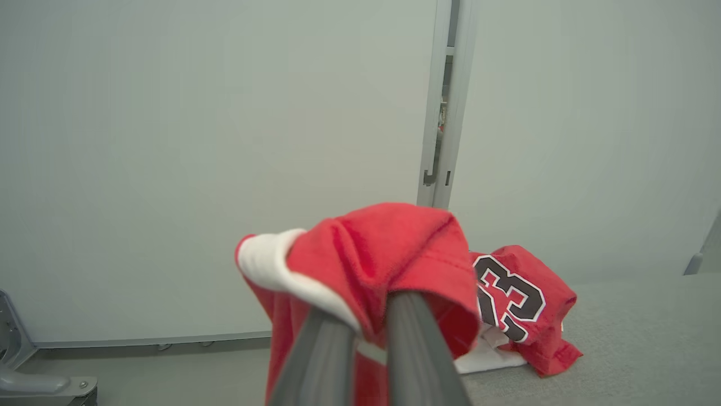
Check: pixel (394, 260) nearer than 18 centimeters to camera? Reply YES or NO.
YES
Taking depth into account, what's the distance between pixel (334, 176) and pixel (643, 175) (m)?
0.848 meters
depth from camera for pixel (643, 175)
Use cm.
72.8 centimeters
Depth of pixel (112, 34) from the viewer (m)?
0.453 meters
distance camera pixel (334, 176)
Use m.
0.610 meters
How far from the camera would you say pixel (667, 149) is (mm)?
714 millimeters
